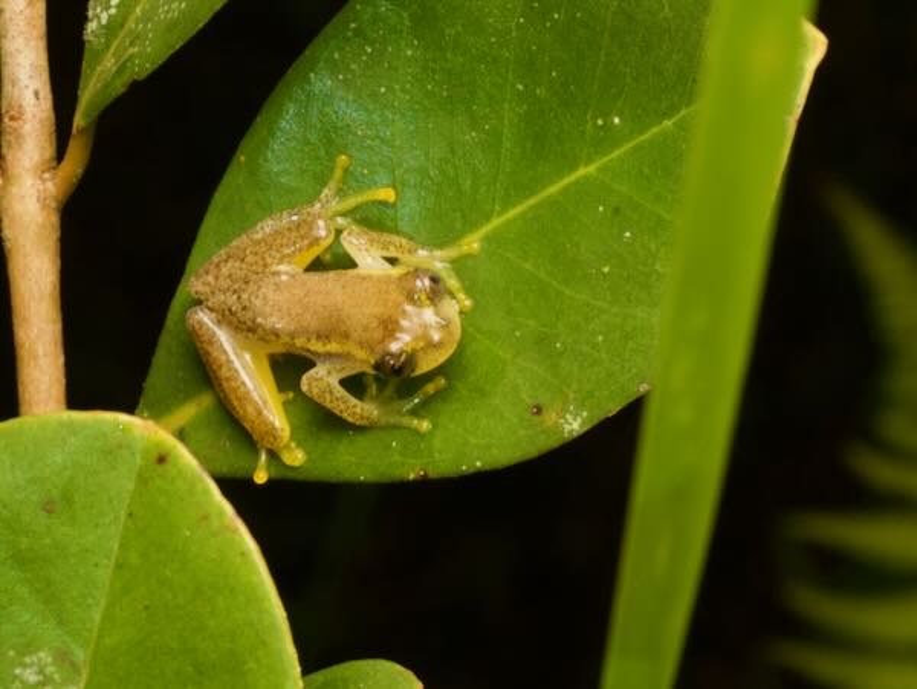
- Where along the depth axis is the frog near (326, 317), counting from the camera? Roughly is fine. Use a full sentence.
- In camera coordinates, the frog near (326, 317) has a depth of 196 mm.
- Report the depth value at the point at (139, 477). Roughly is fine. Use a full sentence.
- The z-distance from the camera to the point at (139, 477) is 148 mm.
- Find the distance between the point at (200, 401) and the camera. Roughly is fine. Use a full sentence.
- Judging by eye, the point at (200, 401) is 176 mm from the camera.
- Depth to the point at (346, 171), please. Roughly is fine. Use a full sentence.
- The z-distance from the camera to the point at (346, 171) is 167 mm.
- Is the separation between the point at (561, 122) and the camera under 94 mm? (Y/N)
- N
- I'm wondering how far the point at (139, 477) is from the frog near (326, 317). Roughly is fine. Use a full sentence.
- The 3D distance between the frog near (326, 317) and the point at (139, 477) comes to 50 mm.
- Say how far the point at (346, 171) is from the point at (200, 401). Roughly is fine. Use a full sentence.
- The real-world distance between the point at (346, 171) and the point at (200, 401) is approximately 22 mm.
